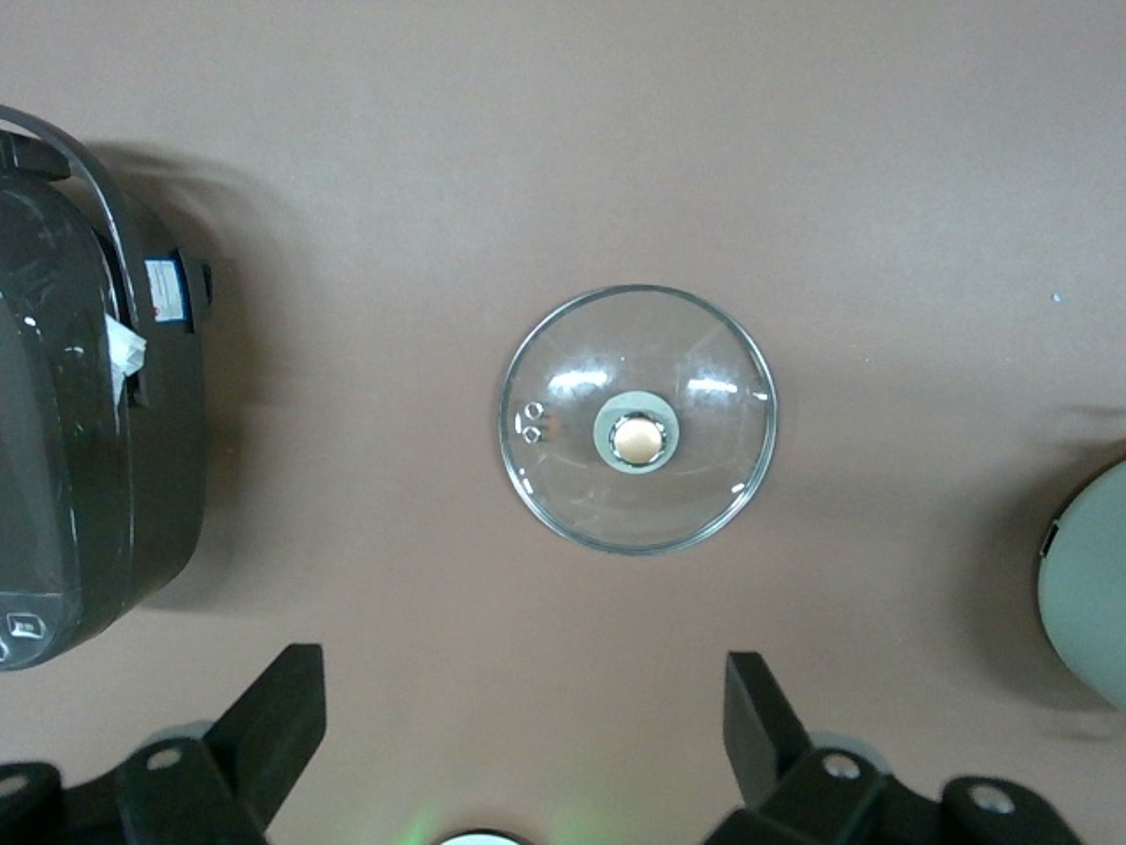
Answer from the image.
Hey, how wide's the lid at (639, 404) in millimeters? Return JSON. -> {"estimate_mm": 240}
Guess how far the lid at (639, 404) is from the lens. (Unit: millimeters) Return JSON. -> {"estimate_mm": 554}
